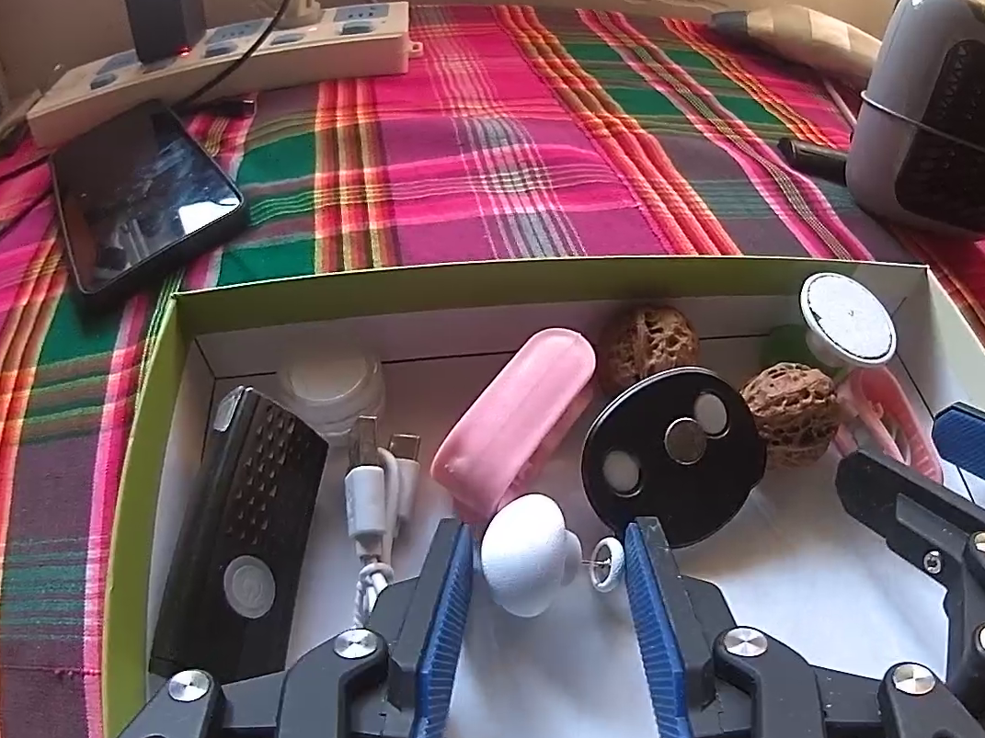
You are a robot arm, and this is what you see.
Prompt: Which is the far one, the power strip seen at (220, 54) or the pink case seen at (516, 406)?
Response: power strip

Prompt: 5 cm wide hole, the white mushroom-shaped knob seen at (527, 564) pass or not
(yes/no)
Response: yes

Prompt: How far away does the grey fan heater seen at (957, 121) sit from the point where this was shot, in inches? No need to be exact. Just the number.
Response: 7

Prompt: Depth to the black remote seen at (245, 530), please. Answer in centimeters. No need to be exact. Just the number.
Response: 10

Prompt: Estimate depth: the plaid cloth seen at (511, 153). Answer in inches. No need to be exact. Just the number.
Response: 9

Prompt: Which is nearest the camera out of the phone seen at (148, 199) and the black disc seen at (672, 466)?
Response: black disc

